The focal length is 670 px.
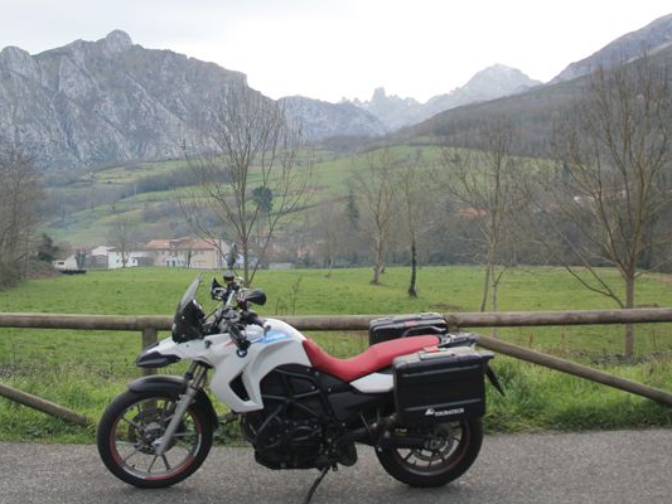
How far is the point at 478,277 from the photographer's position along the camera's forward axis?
1979 inches

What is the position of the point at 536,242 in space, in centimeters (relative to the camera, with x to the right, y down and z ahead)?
(698, -33, 2405)

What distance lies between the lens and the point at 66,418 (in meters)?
5.50

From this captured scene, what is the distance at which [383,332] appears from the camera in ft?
15.4

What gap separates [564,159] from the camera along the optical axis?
830 inches

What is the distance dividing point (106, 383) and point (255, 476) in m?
3.01

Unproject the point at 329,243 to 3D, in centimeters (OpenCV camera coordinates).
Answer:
(-60, -74, 6123)

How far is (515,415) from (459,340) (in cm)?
181

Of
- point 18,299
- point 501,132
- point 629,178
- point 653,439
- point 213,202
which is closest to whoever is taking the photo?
point 653,439

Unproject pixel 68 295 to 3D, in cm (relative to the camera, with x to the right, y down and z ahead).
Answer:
(-1537, 250, 3794)

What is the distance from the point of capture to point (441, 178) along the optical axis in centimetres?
3821

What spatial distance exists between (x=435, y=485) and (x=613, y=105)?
59.0 feet

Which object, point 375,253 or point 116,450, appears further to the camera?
point 375,253

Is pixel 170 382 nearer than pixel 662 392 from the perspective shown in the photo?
Yes

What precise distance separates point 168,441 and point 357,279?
47272 millimetres

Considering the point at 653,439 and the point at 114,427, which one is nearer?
the point at 114,427

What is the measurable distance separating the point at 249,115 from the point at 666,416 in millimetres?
13190

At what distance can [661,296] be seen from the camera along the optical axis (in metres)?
33.9

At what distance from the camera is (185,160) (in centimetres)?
1686

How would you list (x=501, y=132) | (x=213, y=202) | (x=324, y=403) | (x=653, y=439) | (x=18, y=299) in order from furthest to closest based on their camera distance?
(x=18, y=299) → (x=501, y=132) → (x=213, y=202) → (x=653, y=439) → (x=324, y=403)

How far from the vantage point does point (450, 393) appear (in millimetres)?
4140

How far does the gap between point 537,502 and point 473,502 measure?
0.38 m

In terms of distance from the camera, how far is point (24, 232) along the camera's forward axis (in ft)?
140
